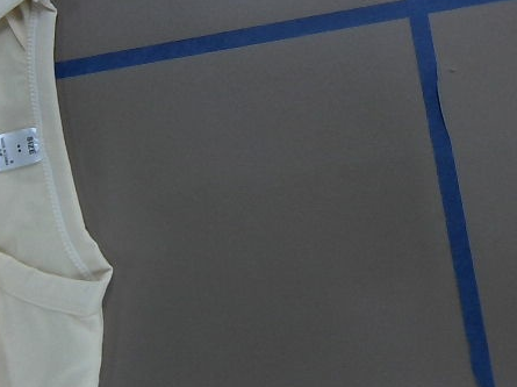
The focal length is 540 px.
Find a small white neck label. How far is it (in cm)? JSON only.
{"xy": [15, 149], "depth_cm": 30.6}
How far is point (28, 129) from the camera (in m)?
0.306
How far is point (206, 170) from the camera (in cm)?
29.6
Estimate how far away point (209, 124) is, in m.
0.298
